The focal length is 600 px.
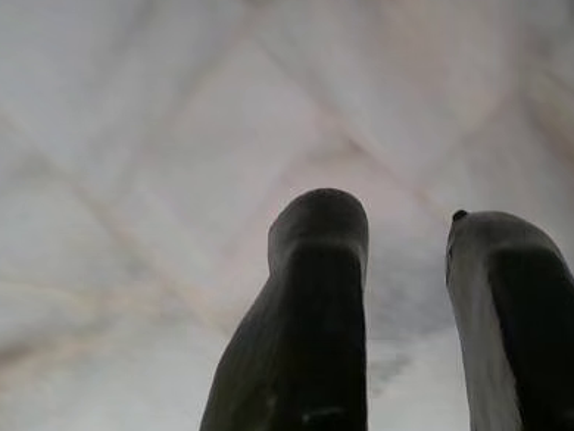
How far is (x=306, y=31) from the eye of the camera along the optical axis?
693 mm

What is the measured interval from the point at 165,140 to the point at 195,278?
0.539 feet

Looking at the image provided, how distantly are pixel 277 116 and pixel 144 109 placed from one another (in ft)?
0.538

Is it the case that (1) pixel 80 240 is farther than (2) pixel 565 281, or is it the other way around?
(1) pixel 80 240

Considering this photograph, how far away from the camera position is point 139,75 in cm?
74.3

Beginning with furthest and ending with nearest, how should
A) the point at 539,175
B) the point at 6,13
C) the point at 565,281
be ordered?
the point at 6,13 → the point at 539,175 → the point at 565,281

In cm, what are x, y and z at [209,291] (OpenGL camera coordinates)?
(-8.4, -8.4, -68.6)

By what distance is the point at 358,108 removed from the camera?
669 mm

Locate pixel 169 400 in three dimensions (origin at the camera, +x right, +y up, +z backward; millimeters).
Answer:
(-125, -200, -688)

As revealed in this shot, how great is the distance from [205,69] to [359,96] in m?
0.190

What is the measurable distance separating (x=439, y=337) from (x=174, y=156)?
360 mm

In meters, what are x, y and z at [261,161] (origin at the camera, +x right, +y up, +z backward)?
(-0.028, 0.062, -0.685)

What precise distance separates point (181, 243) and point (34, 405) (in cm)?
24.0

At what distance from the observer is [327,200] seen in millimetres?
98

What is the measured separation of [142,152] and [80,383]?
0.870 feet

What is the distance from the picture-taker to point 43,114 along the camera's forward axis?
76.8cm

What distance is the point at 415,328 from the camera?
646 millimetres

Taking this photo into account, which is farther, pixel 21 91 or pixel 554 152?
pixel 21 91

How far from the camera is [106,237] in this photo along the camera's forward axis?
2.336ft

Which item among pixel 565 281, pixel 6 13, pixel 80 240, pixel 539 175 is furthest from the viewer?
pixel 6 13

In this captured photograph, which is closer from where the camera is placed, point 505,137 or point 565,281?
point 565,281

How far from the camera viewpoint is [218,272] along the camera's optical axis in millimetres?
686

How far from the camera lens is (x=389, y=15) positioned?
0.675 m
